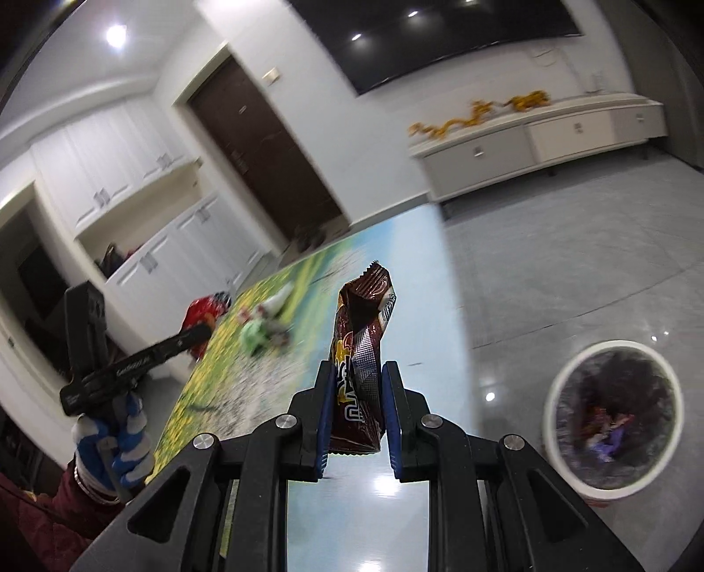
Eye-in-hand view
> Estimate the true distance between the spot at pixel (x=364, y=256) and the spot at pixel (x=165, y=312). Reply in plain English.
1741 mm or so.
> Estimate the true distance between the spot at pixel (x=159, y=141) and the spot at pixel (x=424, y=333). Reply in plain English.
2725 mm or so.
> Estimate the true distance between the spot at pixel (x=349, y=521) and the spot at pixel (x=500, y=404). Reply in plain English.
560 mm or so.
